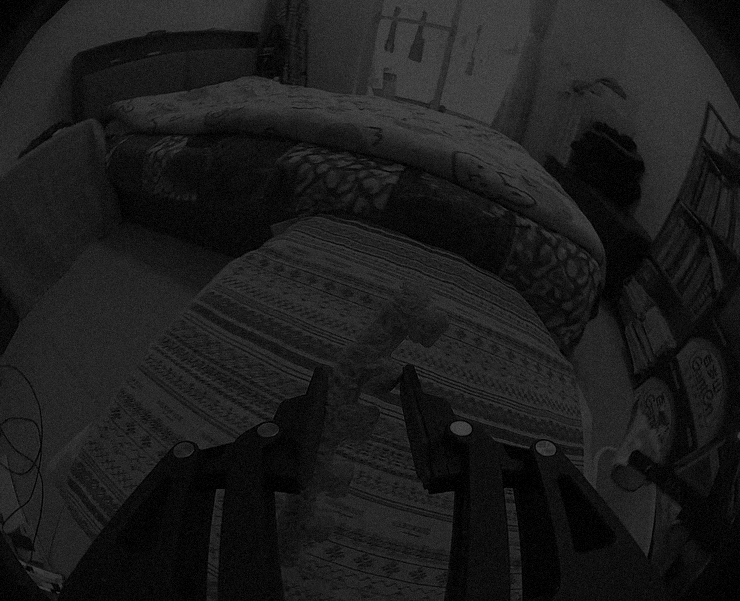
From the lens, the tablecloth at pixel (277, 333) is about 348 millimeters away.
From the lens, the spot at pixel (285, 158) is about 572 millimeters away.
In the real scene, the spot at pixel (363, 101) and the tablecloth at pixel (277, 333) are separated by 1404 millimeters, point to point.
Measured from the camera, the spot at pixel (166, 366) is 281 millimeters away.
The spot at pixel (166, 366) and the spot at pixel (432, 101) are 2697 millimeters apart.
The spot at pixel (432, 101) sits 2000 millimeters from the camera.
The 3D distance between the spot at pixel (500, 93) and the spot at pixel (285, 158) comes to 2311 millimeters.
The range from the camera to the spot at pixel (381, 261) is 470 millimeters.
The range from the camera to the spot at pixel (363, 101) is 1211 millimeters.
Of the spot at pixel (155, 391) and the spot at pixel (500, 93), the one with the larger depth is the spot at pixel (500, 93).
